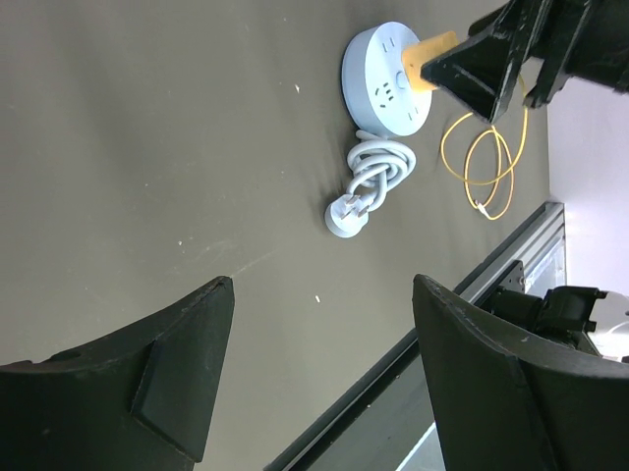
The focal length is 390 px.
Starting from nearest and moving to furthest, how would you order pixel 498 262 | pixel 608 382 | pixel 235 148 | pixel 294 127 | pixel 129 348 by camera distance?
pixel 608 382 → pixel 129 348 → pixel 235 148 → pixel 294 127 → pixel 498 262

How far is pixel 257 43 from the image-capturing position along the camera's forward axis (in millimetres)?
287

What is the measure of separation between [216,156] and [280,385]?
8.18 inches

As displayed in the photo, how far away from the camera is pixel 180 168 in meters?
0.26

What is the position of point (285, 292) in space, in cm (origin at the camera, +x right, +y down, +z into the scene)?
(-3.0, 5.0, 33.5)

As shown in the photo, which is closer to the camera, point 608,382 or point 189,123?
point 608,382

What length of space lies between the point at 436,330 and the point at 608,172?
75.6 centimetres

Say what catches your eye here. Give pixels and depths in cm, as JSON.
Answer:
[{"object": "plug", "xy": [433, 54], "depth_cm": 33.0}, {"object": "disc", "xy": [379, 83], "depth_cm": 33.4}]

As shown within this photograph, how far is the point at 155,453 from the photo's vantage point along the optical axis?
83mm

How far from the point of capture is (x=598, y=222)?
2.398ft

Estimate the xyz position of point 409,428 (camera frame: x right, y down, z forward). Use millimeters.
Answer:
(114, 245, 485)

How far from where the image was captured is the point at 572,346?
18.75 inches

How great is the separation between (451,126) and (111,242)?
0.40m

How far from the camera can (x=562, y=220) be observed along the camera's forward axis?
767 millimetres

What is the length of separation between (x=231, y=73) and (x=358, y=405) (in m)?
0.36

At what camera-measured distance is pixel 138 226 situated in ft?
0.81

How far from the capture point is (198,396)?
109 mm

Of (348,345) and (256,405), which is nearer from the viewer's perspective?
(256,405)
